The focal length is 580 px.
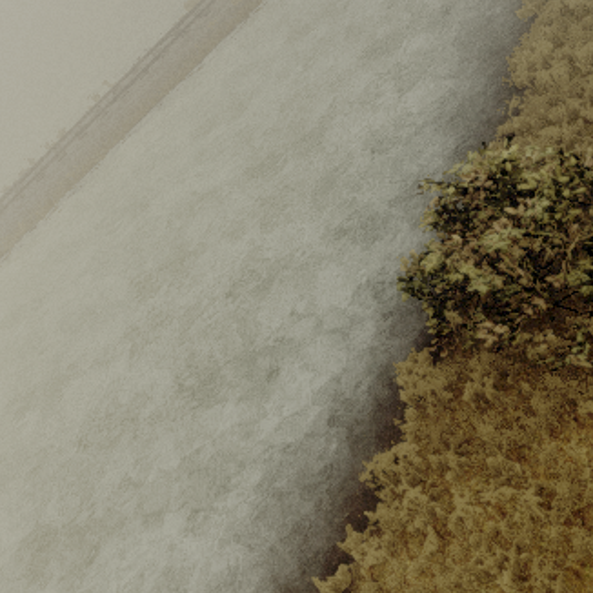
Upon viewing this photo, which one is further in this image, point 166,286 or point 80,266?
point 80,266

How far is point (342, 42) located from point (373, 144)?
606 cm

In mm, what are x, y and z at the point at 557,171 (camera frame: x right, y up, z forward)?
(2949, 1501, 7173)

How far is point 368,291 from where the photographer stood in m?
12.2

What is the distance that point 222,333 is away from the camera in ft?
46.1

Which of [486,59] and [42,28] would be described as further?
[42,28]

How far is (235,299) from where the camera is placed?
14478mm

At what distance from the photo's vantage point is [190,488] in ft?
39.5

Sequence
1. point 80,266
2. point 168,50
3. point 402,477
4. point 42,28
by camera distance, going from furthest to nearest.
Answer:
point 42,28 > point 168,50 > point 80,266 > point 402,477

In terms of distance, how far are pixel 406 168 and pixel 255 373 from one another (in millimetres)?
5731

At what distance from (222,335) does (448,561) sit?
701cm

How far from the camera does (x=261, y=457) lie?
11.5m

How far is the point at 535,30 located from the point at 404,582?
35.7 ft

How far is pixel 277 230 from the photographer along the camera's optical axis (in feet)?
49.5

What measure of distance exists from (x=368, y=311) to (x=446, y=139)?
14.8 feet

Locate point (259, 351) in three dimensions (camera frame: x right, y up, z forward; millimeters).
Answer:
(-892, -1120, 13044)

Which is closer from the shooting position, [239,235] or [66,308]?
[239,235]

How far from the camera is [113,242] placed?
2002cm

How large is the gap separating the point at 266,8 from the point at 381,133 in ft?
44.4

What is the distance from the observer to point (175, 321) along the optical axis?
604 inches

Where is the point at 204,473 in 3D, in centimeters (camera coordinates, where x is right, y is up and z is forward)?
(-189, -337, 1203)

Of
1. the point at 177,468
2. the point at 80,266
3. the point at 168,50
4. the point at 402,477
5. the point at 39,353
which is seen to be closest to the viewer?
the point at 402,477
